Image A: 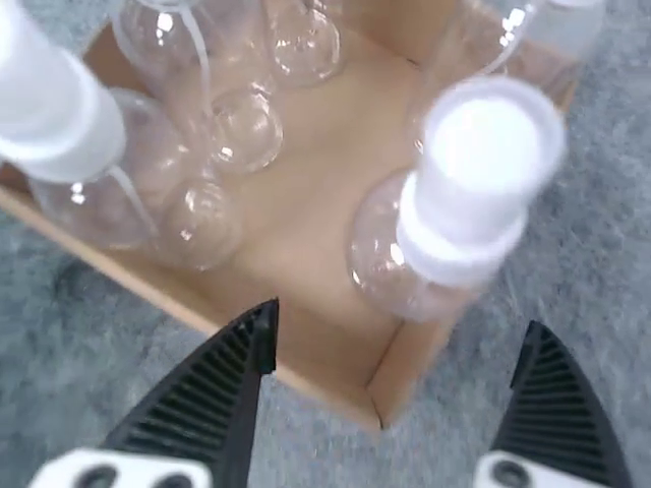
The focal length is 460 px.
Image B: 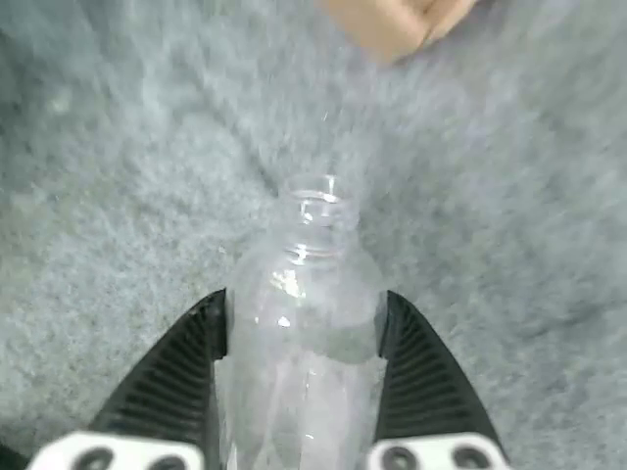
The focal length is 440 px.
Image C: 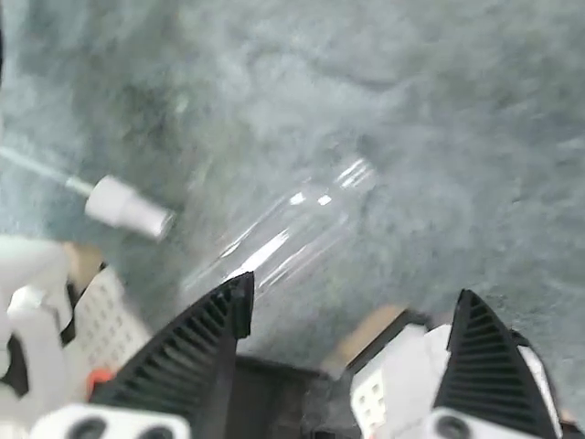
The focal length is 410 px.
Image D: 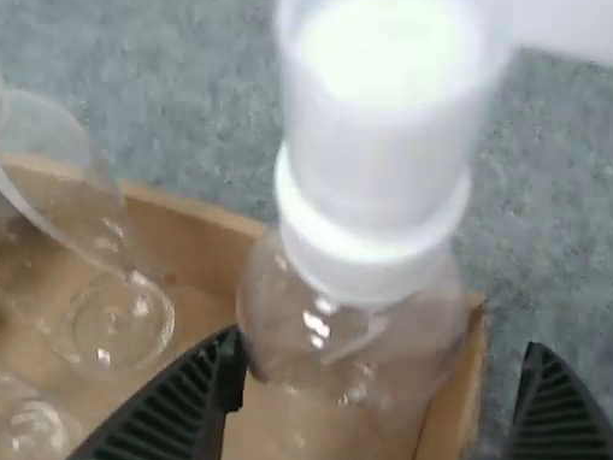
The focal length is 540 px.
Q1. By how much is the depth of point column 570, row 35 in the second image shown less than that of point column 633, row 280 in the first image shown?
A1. 29 mm.

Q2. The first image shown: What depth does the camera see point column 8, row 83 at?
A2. 68 mm.

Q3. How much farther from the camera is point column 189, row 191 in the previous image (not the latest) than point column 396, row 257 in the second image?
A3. 34 mm.

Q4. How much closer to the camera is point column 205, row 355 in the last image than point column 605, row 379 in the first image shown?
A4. 89 mm.

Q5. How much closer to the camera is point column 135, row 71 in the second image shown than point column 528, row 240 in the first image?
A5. 37 mm.

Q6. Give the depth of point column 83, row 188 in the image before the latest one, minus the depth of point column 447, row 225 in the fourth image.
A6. 175 mm.

